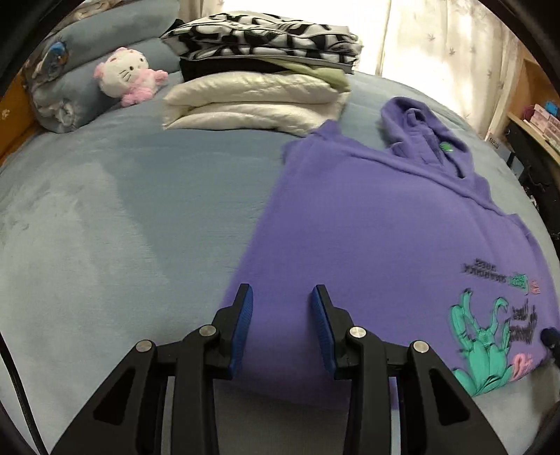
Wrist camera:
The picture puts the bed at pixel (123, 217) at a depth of 0.20 meters.
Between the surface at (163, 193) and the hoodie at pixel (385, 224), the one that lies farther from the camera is the surface at (163, 193).
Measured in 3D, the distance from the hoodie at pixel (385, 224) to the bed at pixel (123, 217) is 0.27 meters.
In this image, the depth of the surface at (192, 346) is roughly 0.07 meters.
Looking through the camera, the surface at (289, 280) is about 0.14 meters away.
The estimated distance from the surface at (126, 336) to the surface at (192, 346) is 0.11 meters.
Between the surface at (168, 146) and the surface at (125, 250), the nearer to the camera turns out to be the surface at (125, 250).
